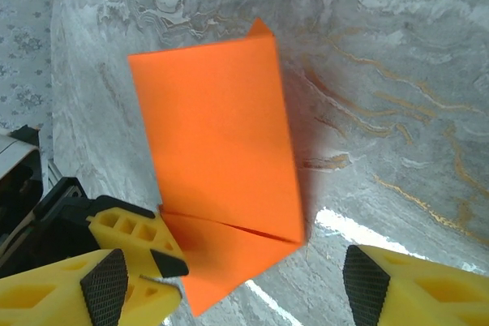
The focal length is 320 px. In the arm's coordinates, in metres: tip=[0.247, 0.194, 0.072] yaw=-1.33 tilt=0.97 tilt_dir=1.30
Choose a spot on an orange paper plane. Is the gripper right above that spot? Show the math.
Orange paper plane: pixel (211, 99)
Where the gripper would land: (350, 222)
Error right in the picture ≈ -0.046 m
Error up in the picture ≈ 0.053 m
Picture right, in the arm's axes = (cos(yaw), sin(yaw)) = (cos(-1.33), sin(-1.33)) = (0.238, -0.971)
Picture up, in the arm's axes = (-sin(yaw), cos(yaw)) = (0.971, 0.238)
Move = error right * picture right + error up * picture up = -0.046 * (0.238, -0.971) + 0.053 * (0.971, 0.238) = (0.041, 0.057) m
New position = tip + move = (0.247, 0.194) + (0.041, 0.057) = (0.288, 0.251) m
Length of the move = sqrt(0.041^2 + 0.057^2) = 0.070 m
Lined up (within 0.02 m)? 0.070 >= 0.02, so no
